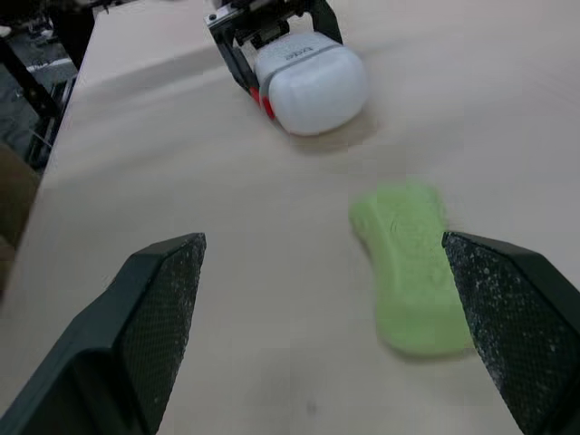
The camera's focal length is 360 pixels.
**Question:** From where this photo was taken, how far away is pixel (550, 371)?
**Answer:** 2.4 in

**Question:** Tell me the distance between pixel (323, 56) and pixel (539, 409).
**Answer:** 9.1 in

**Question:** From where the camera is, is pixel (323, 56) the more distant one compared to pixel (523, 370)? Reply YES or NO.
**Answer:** YES

